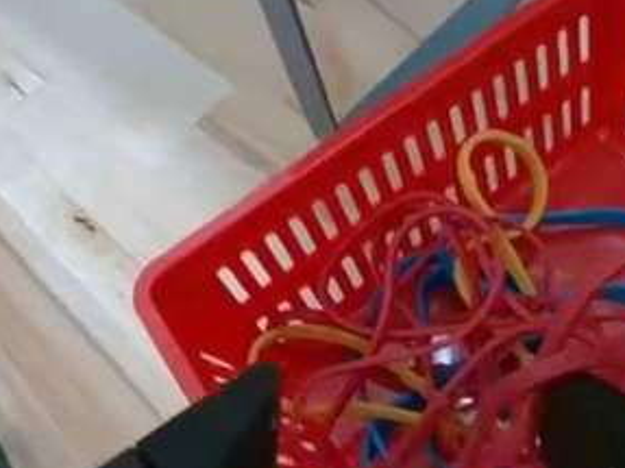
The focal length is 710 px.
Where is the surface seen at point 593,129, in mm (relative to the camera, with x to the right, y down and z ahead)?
(85, -31, 211)

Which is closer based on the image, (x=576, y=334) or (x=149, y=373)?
(x=576, y=334)

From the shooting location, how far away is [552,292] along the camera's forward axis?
0.603ft

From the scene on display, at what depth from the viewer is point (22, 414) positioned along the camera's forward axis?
0.219 m

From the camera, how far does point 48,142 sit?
27.3 centimetres

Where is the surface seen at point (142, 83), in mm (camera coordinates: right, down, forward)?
(-64, -57, 276)

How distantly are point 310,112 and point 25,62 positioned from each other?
0.473ft

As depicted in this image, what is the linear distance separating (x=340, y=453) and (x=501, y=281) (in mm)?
59

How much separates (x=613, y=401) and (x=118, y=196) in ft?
0.652

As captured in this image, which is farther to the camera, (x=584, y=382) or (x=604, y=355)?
(x=604, y=355)

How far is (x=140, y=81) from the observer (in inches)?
10.90

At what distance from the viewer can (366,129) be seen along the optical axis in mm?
167

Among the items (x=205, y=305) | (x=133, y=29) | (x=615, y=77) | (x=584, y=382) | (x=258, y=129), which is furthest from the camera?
(x=133, y=29)

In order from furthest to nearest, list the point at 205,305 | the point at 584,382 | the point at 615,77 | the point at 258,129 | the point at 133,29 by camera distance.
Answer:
the point at 133,29 → the point at 258,129 → the point at 615,77 → the point at 205,305 → the point at 584,382

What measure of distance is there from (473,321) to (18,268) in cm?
16.1

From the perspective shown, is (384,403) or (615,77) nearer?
(384,403)

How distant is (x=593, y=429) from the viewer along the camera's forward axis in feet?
0.270

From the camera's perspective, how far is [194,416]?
0.083 meters

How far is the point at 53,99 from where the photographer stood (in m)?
0.284

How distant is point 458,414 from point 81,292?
0.134 meters

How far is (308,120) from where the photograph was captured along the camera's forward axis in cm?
23.0

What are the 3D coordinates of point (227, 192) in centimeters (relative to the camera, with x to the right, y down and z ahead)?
(-2.8, -1.4, 24.1)

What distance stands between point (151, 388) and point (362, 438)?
0.071 meters
